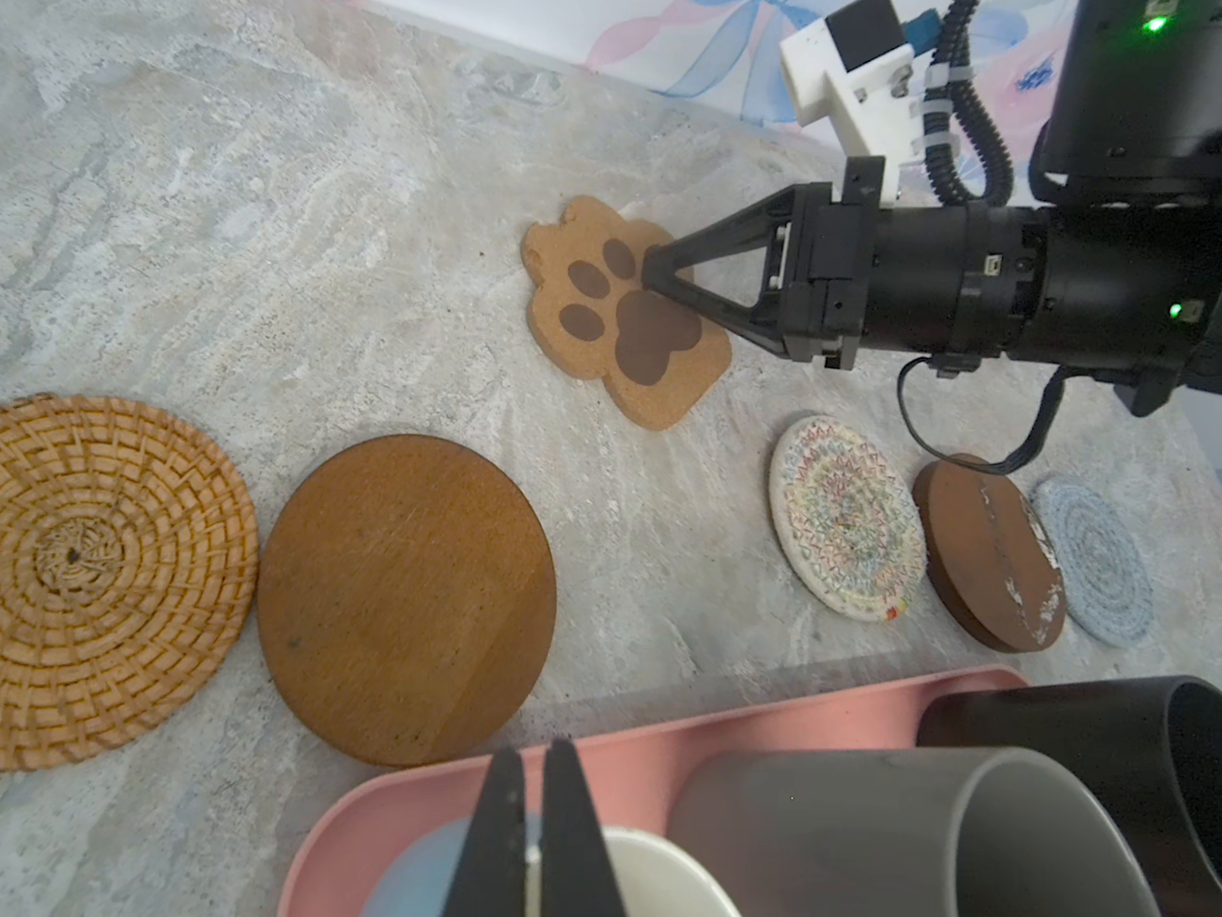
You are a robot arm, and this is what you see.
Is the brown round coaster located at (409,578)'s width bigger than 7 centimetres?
Yes.

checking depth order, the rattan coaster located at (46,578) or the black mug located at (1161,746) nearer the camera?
The rattan coaster.

